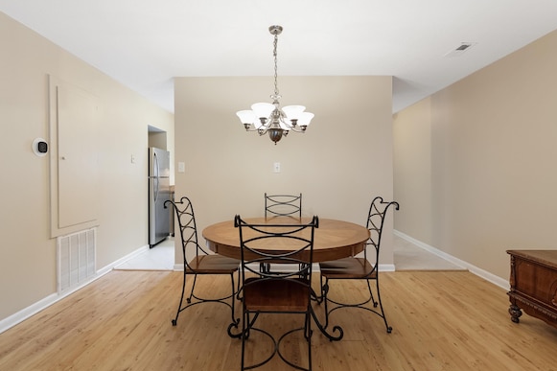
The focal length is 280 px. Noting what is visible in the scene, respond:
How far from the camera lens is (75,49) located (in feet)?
8.71

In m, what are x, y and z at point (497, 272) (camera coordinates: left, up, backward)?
(-2.29, -0.91, -2.95)

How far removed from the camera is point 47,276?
2450 millimetres

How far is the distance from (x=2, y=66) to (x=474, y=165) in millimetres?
4524

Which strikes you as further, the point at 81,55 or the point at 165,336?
the point at 81,55

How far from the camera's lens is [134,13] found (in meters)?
2.10

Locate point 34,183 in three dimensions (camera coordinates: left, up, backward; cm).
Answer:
(203, 2, -231)

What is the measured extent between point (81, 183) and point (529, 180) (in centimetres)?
433

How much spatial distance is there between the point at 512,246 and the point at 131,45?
414 centimetres

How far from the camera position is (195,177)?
11.1ft

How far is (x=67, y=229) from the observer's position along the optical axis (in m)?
2.67

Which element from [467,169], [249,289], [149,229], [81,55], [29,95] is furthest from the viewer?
[149,229]

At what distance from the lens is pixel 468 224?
339cm

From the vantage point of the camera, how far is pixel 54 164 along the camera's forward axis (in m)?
2.49

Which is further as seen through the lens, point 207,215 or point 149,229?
point 149,229

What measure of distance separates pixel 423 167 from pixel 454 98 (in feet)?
3.67

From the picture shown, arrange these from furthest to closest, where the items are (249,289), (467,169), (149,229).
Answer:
1. (149,229)
2. (467,169)
3. (249,289)

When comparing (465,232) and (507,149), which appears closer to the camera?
(507,149)

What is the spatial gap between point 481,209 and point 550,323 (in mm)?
1478

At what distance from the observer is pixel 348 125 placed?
3.40 m

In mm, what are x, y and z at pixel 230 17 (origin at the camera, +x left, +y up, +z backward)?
(370, 1284, -2157)

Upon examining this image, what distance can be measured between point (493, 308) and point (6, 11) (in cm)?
452

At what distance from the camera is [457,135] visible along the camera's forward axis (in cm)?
354
